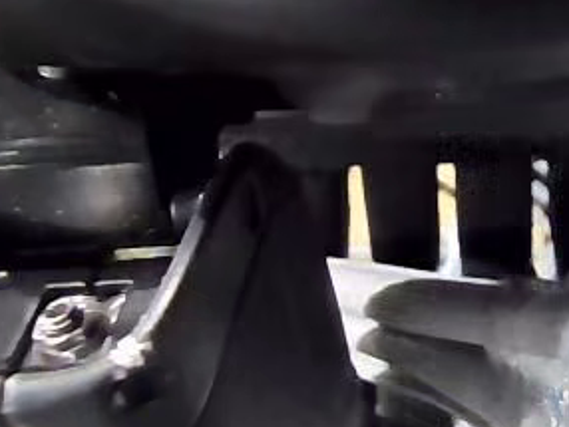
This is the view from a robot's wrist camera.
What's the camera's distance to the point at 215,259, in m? Around 0.062 metres
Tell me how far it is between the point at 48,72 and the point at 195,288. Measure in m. Around 0.027 metres
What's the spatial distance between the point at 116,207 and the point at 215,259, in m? Around 0.013 metres
